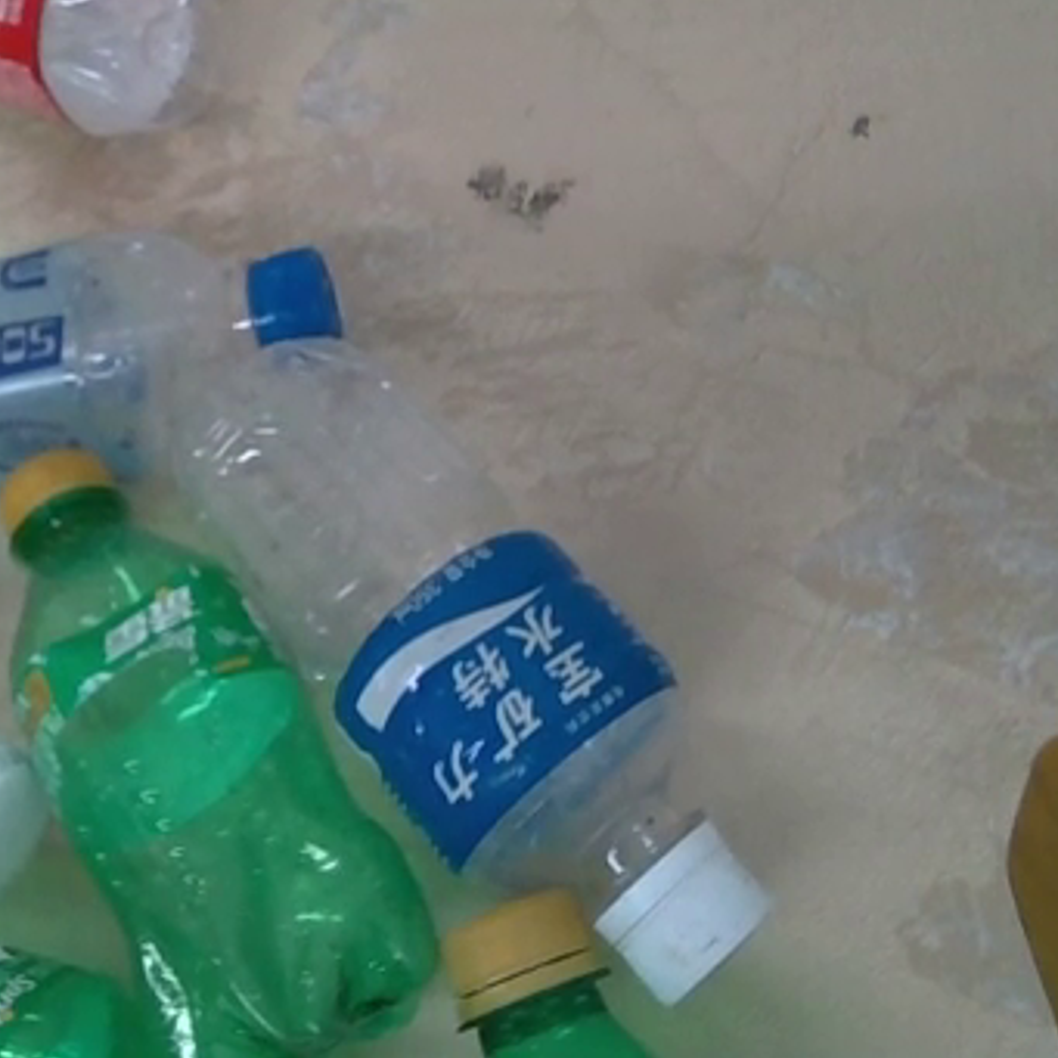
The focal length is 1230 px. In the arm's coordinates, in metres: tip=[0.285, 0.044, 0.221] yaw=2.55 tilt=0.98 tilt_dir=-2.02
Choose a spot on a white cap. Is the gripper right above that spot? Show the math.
White cap: at (696, 901)
Spot straight below the gripper: (578, 929)
Offset right in the picture ≈ 0.023 m
Offset up in the picture ≈ 0.005 m
Picture right, in the arm's axes = (cos(yaw), sin(yaw)) = (cos(2.55), sin(2.55)) = (-0.830, 0.558)
Picture up, in the arm's axes = (-sin(yaw), cos(yaw)) = (-0.558, -0.830)
Move = offset right × picture right + offset up × picture up = 0.023 × (-0.830, 0.558) + 0.005 × (-0.558, -0.830) = (-0.022, 0.009) m
Goal = tip + move = (0.285, 0.044) + (-0.022, 0.009) = (0.263, 0.053) m
Distance to move = √((-0.022)² + 0.009²) = 0.024 m
Lined up (within 0.02 m)? 0.024 ≥ 0.02, so no
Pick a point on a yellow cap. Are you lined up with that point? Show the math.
Yellow cap: at (525, 947)
Spot straight below the gripper: (578, 929)
Offset right in the picture ≈ -0.010 m
Offset up in the picture ≈ -0.003 m
Picture right, in the arm's axes = (cos(yaw), sin(yaw)) = (cos(2.55), sin(2.55)) = (-0.830, 0.558)
Picture up, in the arm's axes = (-sin(yaw), cos(yaw)) = (-0.558, -0.830)
Move = offset right × picture right + offset up × picture up = -0.010 × (-0.830, 0.558) + (-0.003) × (-0.558, -0.830) = (0.010, -0.003) m
Goal = tip + move = (0.285, 0.044) + (0.010, -0.003) = (0.295, 0.041) m
Distance to move = √(0.010² + (-0.003)²) = 0.010 m
Lined up (within 0.02 m)? 0.010 < 0.02, so yes
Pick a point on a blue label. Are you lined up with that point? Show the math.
Blue label: at (504, 659)
Spot straight below the gripper: (578, 929)
Offset right in the picture ≈ -0.009 m
Offset up in the picture ≈ 0.048 m
Picture right, in the arm's axes = (cos(yaw), sin(yaw)) = (cos(2.55), sin(2.55)) = (-0.830, 0.558)
Picture up, in the arm's axes = (-sin(yaw), cos(yaw)) = (-0.558, -0.830)
Move = offset right × picture right + offset up × picture up = -0.009 × (-0.830, 0.558) + 0.048 × (-0.558, -0.830) = (-0.019, -0.045) m
Goal = tip + move = (0.285, 0.044) + (-0.019, -0.045) = (0.266, -0.001) m
Distance to move = √((-0.019)² + (-0.045)²) = 0.049 m
Lined up (within 0.02 m)? 0.049 ≥ 0.02, so no
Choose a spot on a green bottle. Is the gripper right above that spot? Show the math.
Green bottle: at (268, 907)
Spot straight below the gripper: (578, 929)
Offset right in the picture ≈ -0.060 m
Offset up in the picture ≈ 0.005 m
Picture right, in the arm's axes = (cos(yaw), sin(yaw)) = (cos(2.55), sin(2.55)) = (-0.830, 0.558)
Picture up, in the arm's axes = (-sin(yaw), cos(yaw)) = (-0.558, -0.830)
Move = offset right × picture right + offset up × picture up = -0.060 × (-0.830, 0.558) + 0.005 × (-0.558, -0.830) = (0.047, -0.038) m
Goal = tip + move = (0.285, 0.044) + (0.047, -0.038) = (0.332, 0.006) m
Distance to move = √(0.047² + (-0.038)²) = 0.060 m
Lined up (within 0.02 m)? 0.060 ≥ 0.02, so no
